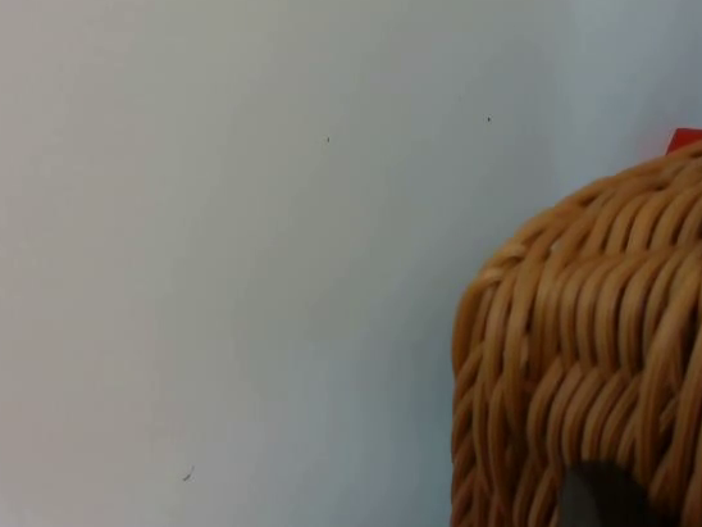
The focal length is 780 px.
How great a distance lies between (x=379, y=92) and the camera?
306mm

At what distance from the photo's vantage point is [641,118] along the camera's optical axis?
1.540 ft

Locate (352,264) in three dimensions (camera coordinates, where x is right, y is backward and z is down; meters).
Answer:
(0.001, -0.308, 0.000)

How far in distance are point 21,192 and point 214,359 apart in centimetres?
8.4

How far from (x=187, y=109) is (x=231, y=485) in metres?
0.131

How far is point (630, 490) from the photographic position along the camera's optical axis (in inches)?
3.99

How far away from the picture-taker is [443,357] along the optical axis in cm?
35.7

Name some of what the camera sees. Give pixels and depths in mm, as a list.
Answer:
- weave [627, 357]: 108 mm

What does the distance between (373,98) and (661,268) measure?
0.675 feet

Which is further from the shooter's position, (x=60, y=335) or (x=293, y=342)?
(x=293, y=342)

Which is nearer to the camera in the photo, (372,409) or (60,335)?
(60,335)

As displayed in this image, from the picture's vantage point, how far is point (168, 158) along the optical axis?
0.244 meters

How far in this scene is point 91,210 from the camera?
0.229 metres

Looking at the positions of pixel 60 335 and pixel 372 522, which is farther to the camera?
pixel 372 522

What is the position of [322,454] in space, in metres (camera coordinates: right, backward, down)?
(-0.011, -0.310, 0.076)

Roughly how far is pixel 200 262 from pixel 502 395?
0.496 ft

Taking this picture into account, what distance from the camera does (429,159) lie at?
13.09 inches

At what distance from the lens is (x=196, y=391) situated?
263 millimetres
